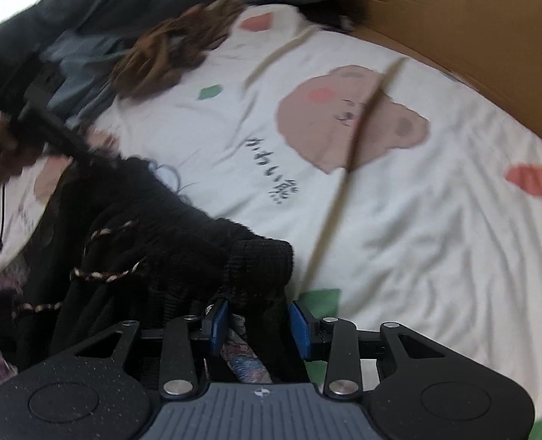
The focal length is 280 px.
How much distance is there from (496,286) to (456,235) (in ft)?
0.18

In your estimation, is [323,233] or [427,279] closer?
[427,279]

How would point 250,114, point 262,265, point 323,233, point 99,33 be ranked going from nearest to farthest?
point 262,265, point 323,233, point 250,114, point 99,33

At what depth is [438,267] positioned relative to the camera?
0.18 m

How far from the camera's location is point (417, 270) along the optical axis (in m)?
0.18

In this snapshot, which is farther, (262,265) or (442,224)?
(442,224)

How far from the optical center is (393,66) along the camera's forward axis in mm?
356

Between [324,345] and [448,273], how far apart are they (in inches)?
5.71

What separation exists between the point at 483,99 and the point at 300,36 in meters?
0.34

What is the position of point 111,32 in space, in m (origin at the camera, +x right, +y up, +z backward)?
(-0.412, 0.508, -0.529)

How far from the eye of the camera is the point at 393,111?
11.51 inches

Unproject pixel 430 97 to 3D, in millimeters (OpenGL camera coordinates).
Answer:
(211, 165, -302)

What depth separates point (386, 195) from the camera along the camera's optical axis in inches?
8.97

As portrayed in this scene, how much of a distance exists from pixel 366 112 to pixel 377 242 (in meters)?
0.17

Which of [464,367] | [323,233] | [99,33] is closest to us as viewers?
[464,367]

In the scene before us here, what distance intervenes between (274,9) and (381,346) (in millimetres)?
642

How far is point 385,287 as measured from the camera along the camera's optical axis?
182mm

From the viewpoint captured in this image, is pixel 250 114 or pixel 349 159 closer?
pixel 349 159

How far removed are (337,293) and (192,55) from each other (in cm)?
50.7

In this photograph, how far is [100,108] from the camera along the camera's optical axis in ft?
1.50

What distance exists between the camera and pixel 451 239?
191mm

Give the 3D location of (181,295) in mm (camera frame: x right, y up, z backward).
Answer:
(-49, -41, -147)

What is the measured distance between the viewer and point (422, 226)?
20.3cm
